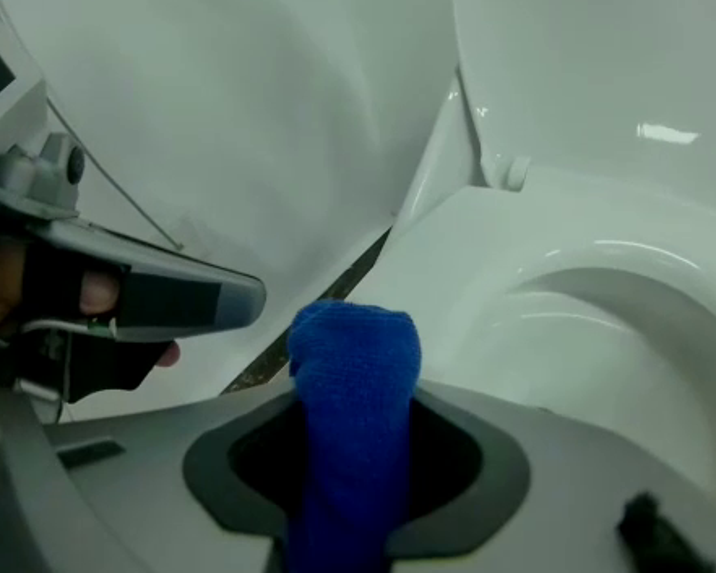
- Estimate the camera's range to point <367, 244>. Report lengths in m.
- ~0.796 m.
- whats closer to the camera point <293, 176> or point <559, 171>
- Point <559, 171>.
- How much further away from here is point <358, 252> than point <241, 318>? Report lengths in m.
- ~0.658 m.
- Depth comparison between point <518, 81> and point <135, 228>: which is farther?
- Point <135, 228>.
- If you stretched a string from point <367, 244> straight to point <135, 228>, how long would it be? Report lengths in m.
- ~0.630 m.
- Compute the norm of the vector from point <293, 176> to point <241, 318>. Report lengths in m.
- ~0.505 m.
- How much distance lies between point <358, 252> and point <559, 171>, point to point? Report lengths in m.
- ~0.630 m.
